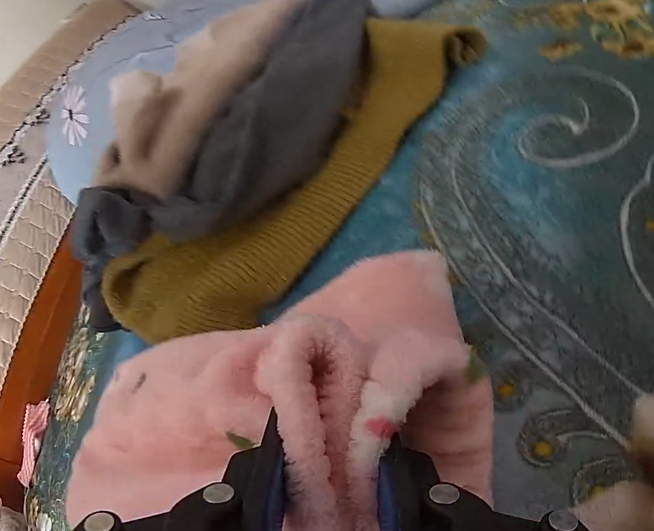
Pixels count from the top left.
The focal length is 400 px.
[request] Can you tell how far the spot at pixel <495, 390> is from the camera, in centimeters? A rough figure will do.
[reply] Depth: 14 centimeters.
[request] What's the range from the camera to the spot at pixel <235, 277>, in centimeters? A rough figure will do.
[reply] Around 29 centimeters.
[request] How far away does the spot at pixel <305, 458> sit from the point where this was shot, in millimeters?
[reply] The spot at pixel <305, 458> sits about 89 millimeters away.
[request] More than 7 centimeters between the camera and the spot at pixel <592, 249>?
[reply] Yes.
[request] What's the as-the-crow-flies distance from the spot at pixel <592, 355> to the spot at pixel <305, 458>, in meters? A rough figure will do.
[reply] Approximately 0.11 meters.
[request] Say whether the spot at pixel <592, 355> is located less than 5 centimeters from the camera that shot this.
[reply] No.
